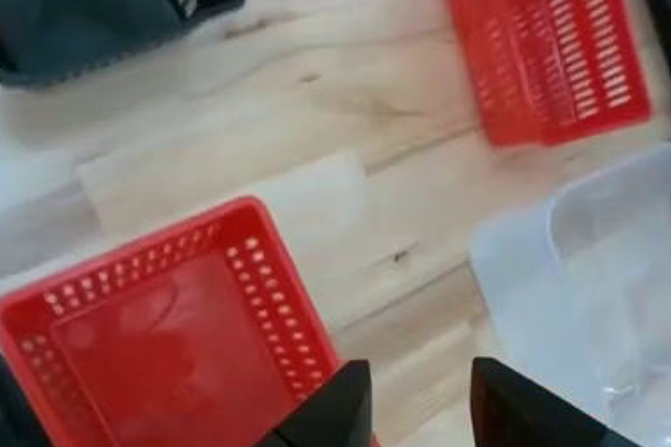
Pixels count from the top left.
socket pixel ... Not in view
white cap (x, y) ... Can't see any white cap
